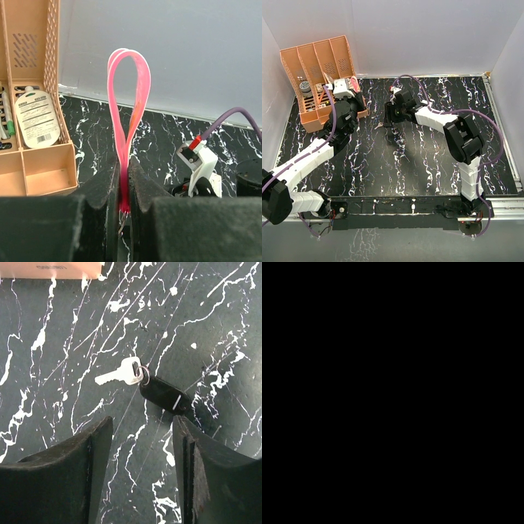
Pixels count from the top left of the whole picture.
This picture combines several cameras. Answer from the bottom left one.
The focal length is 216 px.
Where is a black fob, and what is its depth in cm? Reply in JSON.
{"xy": [164, 394], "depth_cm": 19.0}
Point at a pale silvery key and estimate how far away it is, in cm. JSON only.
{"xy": [118, 375], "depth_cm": 20.5}
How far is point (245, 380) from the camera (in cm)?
16.8
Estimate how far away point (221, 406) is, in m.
0.177
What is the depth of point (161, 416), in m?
0.196
